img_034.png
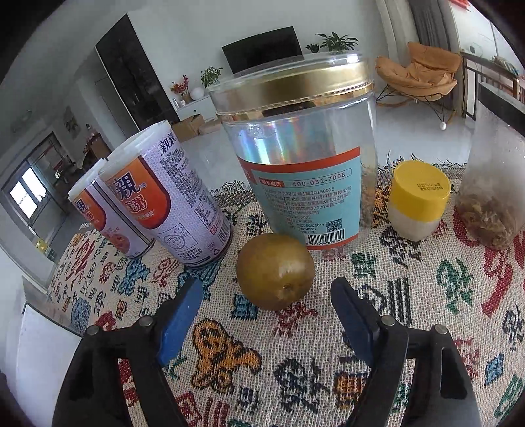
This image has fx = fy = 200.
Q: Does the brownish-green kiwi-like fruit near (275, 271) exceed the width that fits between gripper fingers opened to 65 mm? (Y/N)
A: N
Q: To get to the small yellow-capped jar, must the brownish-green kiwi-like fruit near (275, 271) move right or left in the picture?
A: right
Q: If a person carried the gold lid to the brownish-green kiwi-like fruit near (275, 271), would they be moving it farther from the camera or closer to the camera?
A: farther
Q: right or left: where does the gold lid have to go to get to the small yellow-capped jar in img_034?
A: right
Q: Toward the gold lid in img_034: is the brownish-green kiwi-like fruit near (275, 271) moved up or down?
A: up
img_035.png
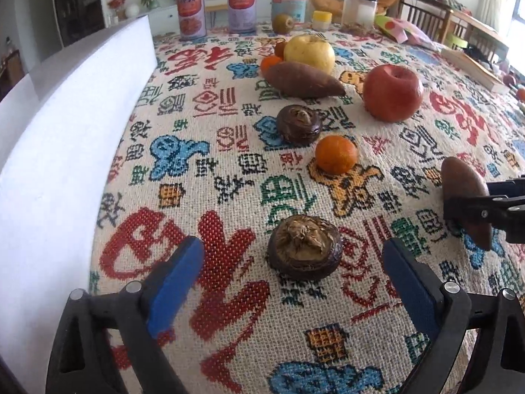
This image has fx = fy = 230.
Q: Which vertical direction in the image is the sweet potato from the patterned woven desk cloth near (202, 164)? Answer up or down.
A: up
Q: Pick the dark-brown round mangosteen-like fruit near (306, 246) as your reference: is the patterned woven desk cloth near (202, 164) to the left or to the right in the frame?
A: left
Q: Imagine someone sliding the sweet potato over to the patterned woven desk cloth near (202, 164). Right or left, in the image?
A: left
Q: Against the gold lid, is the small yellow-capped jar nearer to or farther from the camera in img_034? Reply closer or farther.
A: farther
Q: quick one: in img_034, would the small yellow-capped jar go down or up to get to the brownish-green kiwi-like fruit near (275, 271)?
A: down
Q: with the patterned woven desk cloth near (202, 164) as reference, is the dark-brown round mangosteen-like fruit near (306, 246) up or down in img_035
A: down
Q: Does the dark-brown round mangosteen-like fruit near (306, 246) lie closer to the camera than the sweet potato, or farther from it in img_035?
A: closer
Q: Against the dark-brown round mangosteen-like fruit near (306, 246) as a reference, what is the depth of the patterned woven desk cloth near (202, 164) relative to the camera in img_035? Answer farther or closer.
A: farther
